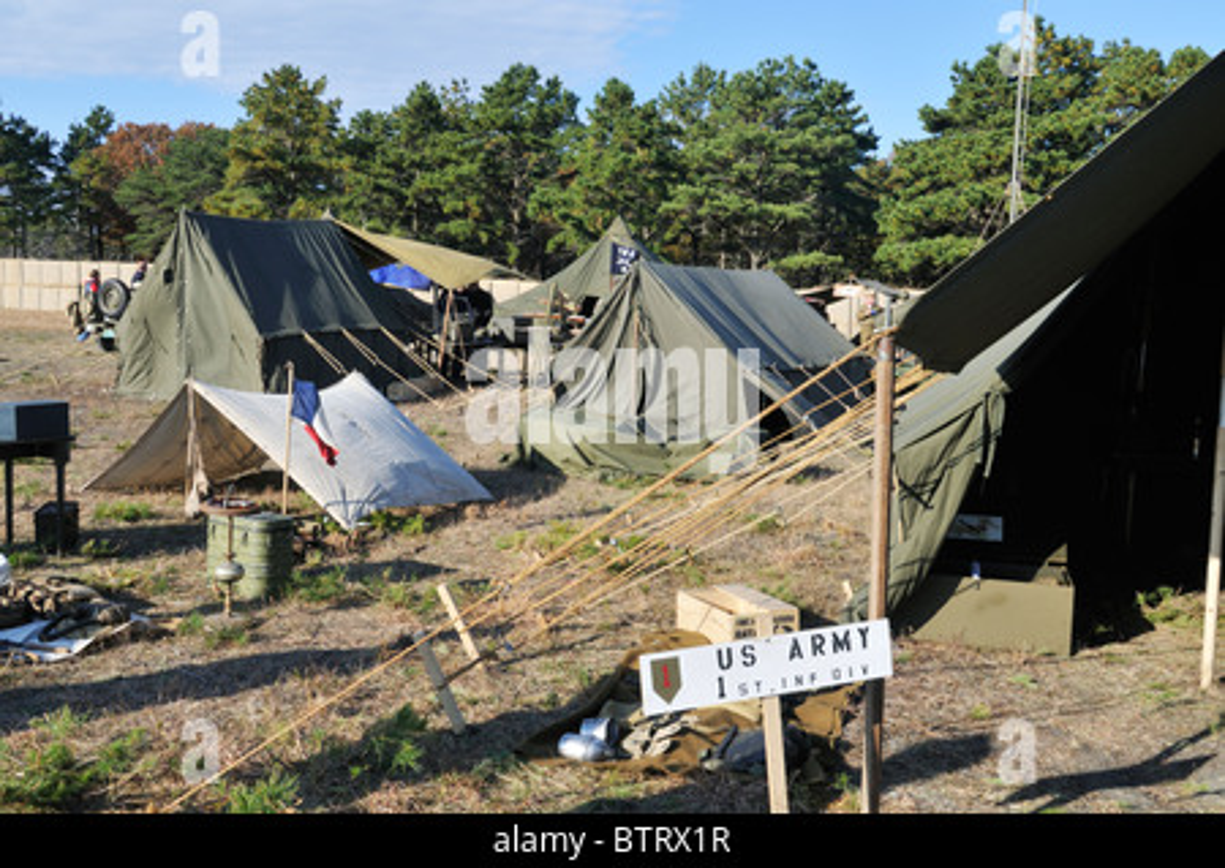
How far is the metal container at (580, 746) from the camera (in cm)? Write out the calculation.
Edge pixels: (556, 746), (611, 751)
Physical size: about 27.2 cm
Size in pixels = sqrt((611 - 556)^2 + (751 - 746)^2) = 55 px
Focal length: about 1090 px
Depth = focal length * physical size / size in pixels = 1090 * 27.2 / 55 = 539.1 cm
